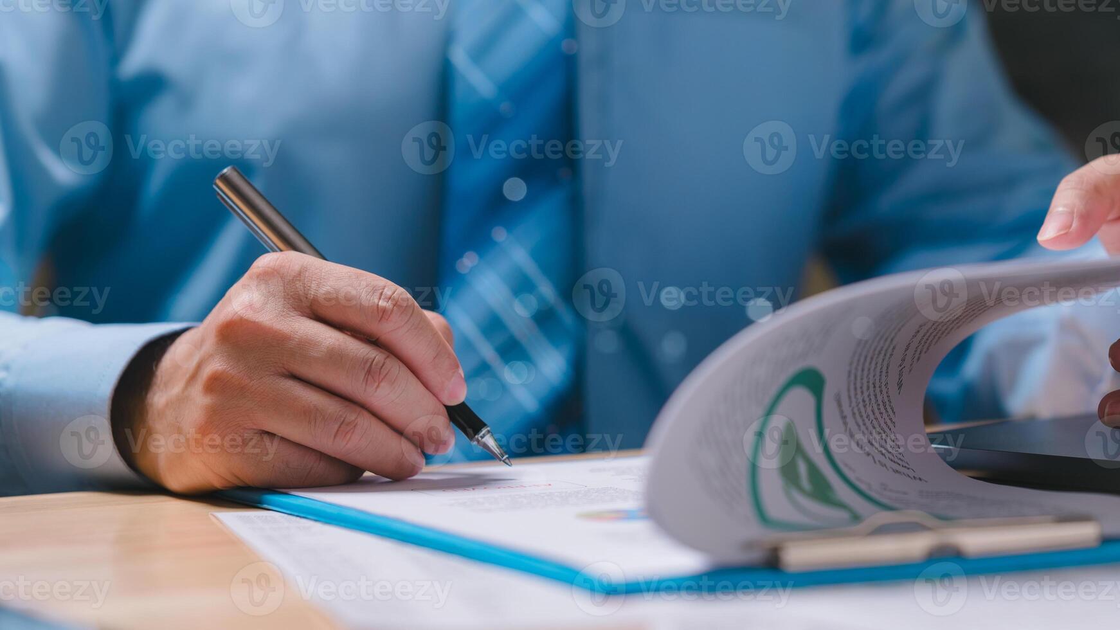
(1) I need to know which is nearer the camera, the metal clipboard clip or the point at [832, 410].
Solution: The metal clipboard clip.
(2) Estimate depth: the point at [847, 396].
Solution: 47.9 cm.
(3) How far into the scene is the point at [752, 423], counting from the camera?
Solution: 42.6 cm.
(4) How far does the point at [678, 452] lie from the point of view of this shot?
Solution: 39.2 cm.
